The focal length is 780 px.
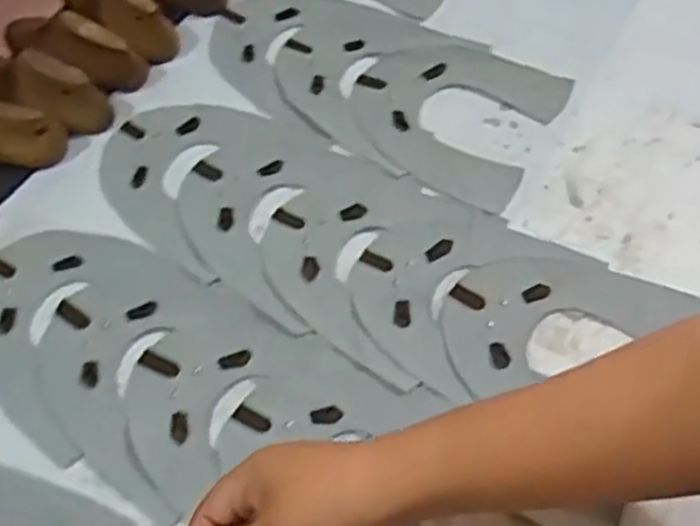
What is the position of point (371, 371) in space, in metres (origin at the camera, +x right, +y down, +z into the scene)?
(0.015, 0.073, 0.521)

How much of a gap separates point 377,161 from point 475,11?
180mm

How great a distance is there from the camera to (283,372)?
0.529 meters

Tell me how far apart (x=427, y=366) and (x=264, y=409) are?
0.366ft

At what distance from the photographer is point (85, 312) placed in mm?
567

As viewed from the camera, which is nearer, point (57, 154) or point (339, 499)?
point (339, 499)

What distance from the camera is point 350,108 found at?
2.130 feet

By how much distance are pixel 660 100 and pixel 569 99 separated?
73 mm

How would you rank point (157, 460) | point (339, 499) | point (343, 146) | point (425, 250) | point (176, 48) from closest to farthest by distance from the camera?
point (339, 499) → point (157, 460) → point (425, 250) → point (343, 146) → point (176, 48)

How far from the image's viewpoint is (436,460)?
0.366m

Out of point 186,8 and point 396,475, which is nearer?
point 396,475

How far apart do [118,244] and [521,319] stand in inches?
11.88

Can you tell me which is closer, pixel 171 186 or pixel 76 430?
pixel 76 430

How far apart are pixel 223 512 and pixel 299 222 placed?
0.252 m

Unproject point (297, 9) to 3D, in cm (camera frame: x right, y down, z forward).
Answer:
(-4.6, -22.9, 70.9)

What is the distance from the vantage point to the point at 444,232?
0.572 m

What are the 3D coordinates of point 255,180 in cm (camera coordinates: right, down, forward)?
(-7.4, -6.4, 61.8)

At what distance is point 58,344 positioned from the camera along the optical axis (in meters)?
0.556

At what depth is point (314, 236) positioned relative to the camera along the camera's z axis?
58.5 cm

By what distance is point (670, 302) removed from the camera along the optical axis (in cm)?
52.5

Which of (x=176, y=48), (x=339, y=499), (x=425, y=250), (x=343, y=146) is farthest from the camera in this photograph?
(x=176, y=48)

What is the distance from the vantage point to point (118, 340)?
554mm

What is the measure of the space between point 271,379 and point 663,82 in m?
0.401
